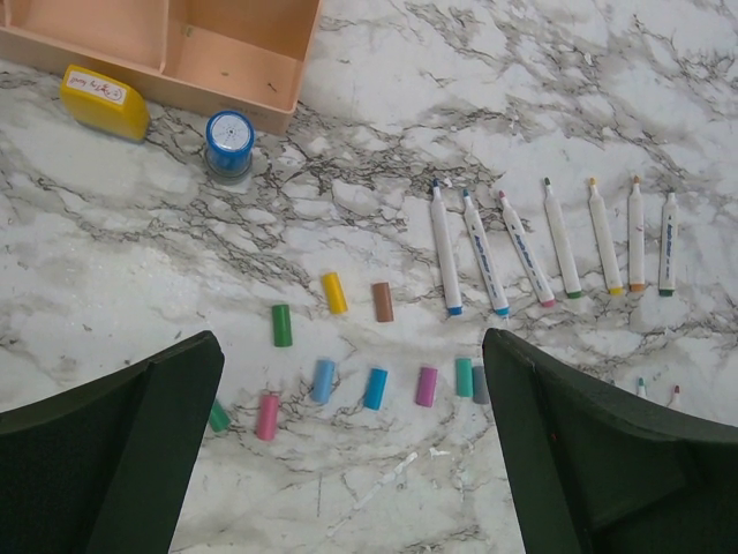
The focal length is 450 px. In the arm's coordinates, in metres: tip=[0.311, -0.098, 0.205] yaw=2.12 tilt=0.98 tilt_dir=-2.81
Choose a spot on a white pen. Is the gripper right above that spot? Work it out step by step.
White pen: pixel (480, 245)
Where the gripper would land: (279, 327)
Error right in the image ≈ 0.165 m
Error up in the image ≈ 0.066 m
Image right, in the arm's axes = (cos(yaw), sin(yaw)) = (cos(2.12), sin(2.12)) = (-0.522, 0.853)
Image up, in the arm's axes = (-sin(yaw), cos(yaw)) = (-0.853, -0.522)
Move = error right * image right + error up * image up = 0.165 * (-0.522, 0.853) + 0.066 * (-0.853, -0.522) = (-0.142, 0.106) m
Goal = tip + move = (0.311, -0.098) + (-0.142, 0.106) = (0.169, 0.008) m
Distance to move = sqrt((-0.142)^2 + 0.106^2) = 0.177 m
Lined up (within 0.02 m)? 0.177 >= 0.02, so no
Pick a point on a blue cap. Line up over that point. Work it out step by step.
Blue cap: pixel (324, 369)
Where the gripper would land: (279, 327)
Error right in the image ≈ 0.033 m
Error up in the image ≈ -0.032 m
Image right, in the arm's axes = (cos(yaw), sin(yaw)) = (cos(2.12), sin(2.12)) = (-0.522, 0.853)
Image up, in the arm's axes = (-sin(yaw), cos(yaw)) = (-0.853, -0.522)
Move = error right * image right + error up * image up = 0.033 * (-0.522, 0.853) + (-0.032) * (-0.853, -0.522) = (0.010, 0.045) m
Goal = tip + move = (0.311, -0.098) + (0.010, 0.045) = (0.321, -0.053) m
Distance to move = sqrt(0.010^2 + 0.045^2) = 0.046 m
Lined up to begin with (within 0.02 m)? 0.046 >= 0.02, so no
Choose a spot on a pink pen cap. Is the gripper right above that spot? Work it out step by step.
Pink pen cap: pixel (429, 374)
Where the gripper would land: (279, 327)
Error right in the image ≈ 0.118 m
Error up in the image ≈ -0.039 m
Image right, in the arm's axes = (cos(yaw), sin(yaw)) = (cos(2.12), sin(2.12)) = (-0.522, 0.853)
Image up, in the arm's axes = (-sin(yaw), cos(yaw)) = (-0.853, -0.522)
Move = error right * image right + error up * image up = 0.118 * (-0.522, 0.853) + (-0.039) * (-0.853, -0.522) = (-0.028, 0.121) m
Goal = tip + move = (0.311, -0.098) + (-0.028, 0.121) = (0.283, 0.023) m
Distance to move = sqrt((-0.028)^2 + 0.121^2) = 0.124 m
Lined up (within 0.02 m)? 0.124 >= 0.02, so no
